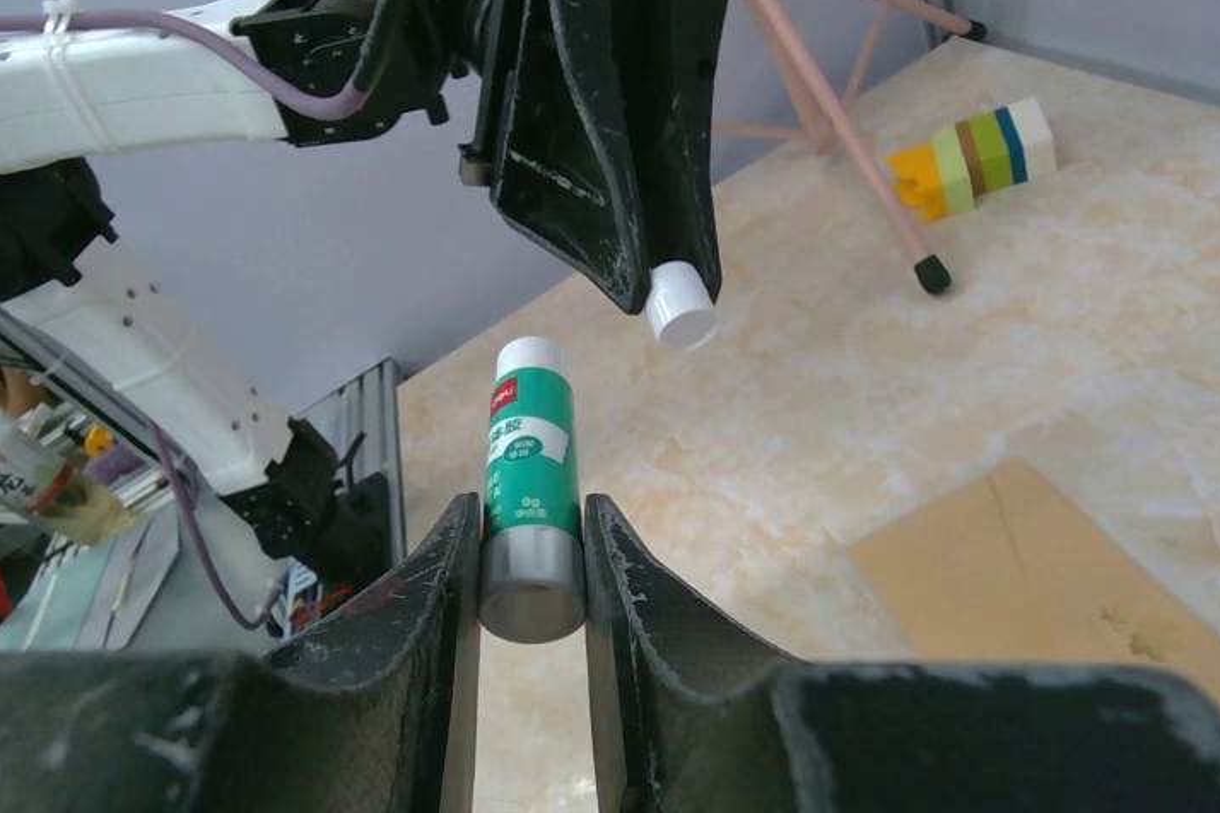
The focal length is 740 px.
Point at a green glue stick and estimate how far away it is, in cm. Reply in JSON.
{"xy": [515, 564], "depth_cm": 10.4}
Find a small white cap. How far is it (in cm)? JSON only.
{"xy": [677, 308], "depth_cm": 21.1}
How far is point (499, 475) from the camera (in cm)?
14.5
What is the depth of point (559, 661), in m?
0.071
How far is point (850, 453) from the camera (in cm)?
48.4
